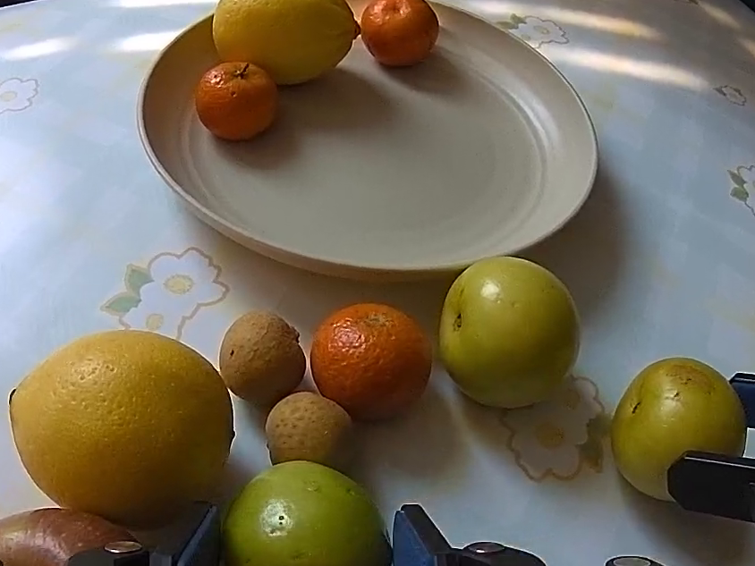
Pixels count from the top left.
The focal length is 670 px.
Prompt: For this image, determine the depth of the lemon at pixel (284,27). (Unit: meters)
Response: Its depth is about 0.262 m.

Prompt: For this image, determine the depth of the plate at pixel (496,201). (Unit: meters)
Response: Its depth is about 0.267 m.

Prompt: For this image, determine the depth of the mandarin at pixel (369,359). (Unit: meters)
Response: Its depth is about 0.198 m.

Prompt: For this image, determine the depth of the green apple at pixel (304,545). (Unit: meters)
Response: Its depth is about 0.140 m.

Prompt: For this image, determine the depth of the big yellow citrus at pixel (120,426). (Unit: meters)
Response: Its depth is about 0.157 m.

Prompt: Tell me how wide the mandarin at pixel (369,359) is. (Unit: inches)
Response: It measures about 1.5 in.

